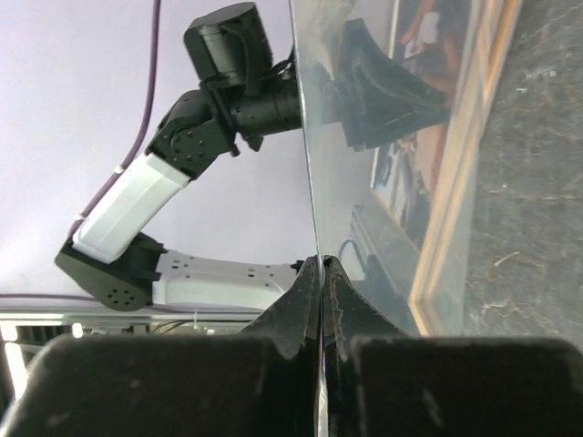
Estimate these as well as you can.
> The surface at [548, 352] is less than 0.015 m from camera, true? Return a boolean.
false
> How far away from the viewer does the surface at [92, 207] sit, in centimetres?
50.5 cm
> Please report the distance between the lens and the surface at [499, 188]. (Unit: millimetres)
313 mm
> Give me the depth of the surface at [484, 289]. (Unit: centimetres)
33.0 cm
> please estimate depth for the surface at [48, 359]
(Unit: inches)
1.4 in
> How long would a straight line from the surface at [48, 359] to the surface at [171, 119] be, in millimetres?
388 mm
